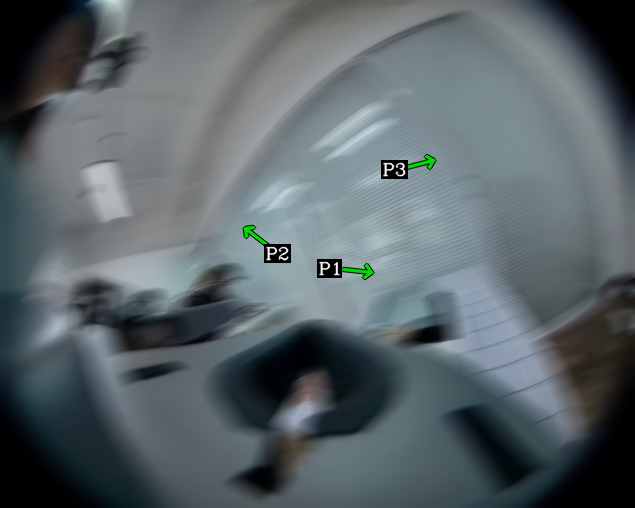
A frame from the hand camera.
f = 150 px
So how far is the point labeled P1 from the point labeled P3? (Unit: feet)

~2.6 ft

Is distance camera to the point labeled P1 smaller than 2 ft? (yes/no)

No

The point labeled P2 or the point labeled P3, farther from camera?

That's the point labeled P2.

